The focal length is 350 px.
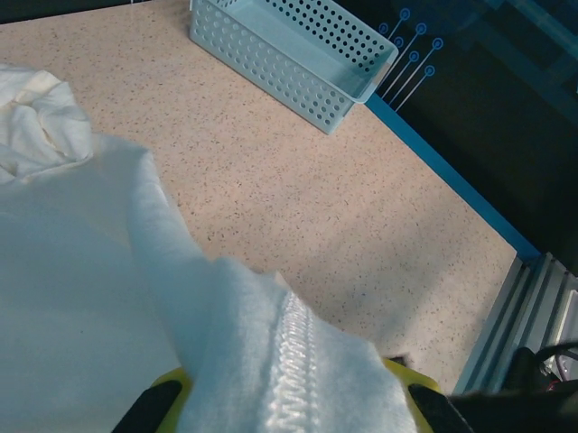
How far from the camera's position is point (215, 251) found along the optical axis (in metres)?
0.387

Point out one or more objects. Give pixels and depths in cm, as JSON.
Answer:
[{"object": "thick stitched hem", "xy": [293, 361], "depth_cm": 7.1}]

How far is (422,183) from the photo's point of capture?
1.879ft

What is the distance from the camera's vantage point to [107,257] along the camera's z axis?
12.80 inches

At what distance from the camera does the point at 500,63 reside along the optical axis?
513 mm

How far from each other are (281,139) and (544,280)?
1.566 feet

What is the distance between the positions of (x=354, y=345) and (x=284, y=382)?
21mm

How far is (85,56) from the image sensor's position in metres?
0.454

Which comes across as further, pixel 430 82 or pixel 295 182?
pixel 430 82

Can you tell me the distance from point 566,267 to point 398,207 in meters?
0.331

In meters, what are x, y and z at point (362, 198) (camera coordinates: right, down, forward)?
(0.106, -0.025, 0.507)

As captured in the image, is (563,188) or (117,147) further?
(563,188)

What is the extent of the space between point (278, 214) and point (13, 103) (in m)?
0.304

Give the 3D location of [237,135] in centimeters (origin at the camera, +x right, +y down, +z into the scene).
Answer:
(-7.0, -11.0, 48.1)

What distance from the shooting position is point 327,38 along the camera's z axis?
63.3 cm

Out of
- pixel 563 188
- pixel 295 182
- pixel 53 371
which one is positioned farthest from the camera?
pixel 563 188

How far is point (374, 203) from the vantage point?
0.511m

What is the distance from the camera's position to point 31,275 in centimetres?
30.2
